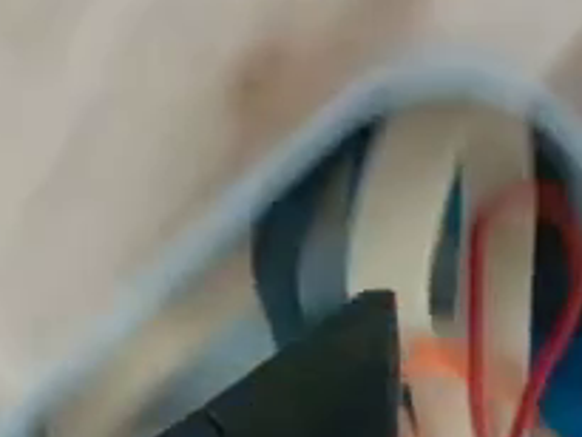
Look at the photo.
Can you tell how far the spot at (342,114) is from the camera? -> ~215 mm
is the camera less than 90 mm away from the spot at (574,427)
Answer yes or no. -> No
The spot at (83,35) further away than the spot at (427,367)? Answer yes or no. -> Yes
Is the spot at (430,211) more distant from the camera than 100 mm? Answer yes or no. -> Yes
